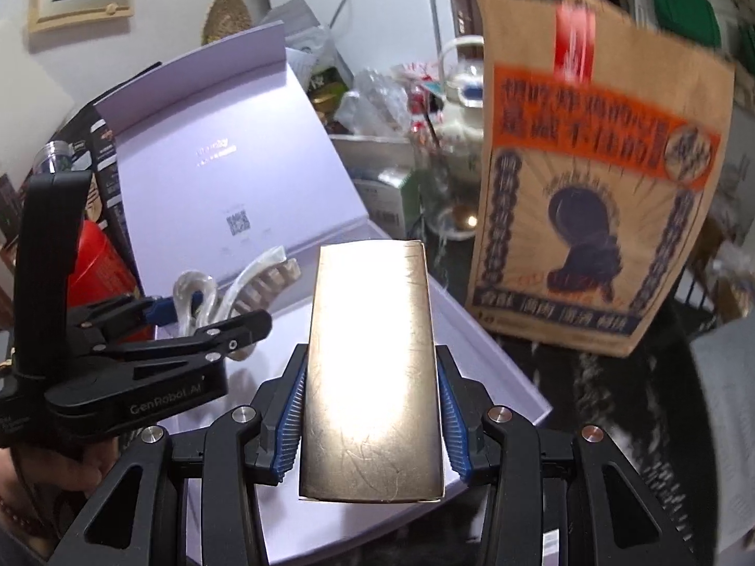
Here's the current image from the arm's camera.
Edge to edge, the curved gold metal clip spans 4.4 centimeters.
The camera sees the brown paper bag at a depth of 14.2 centimeters.
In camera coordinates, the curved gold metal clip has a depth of 10.1 centimeters.
